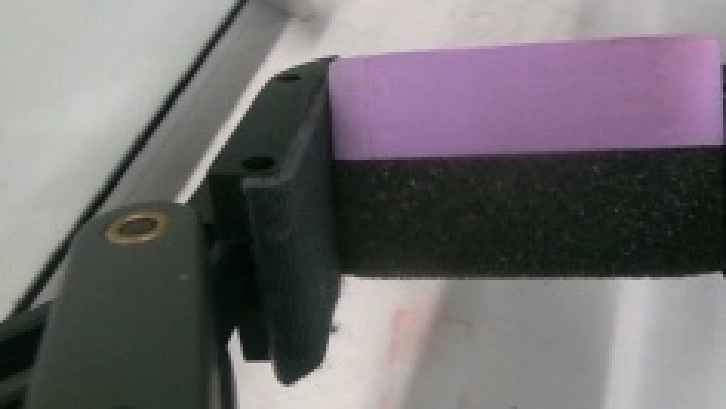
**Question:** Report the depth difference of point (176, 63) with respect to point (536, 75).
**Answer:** by 0.107 meters

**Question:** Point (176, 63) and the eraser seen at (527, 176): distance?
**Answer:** About 0.133 meters, straight-line.

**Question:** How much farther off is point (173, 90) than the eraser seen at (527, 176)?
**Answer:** 0.104 meters, approximately.

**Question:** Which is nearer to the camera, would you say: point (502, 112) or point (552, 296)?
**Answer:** That's point (502, 112).

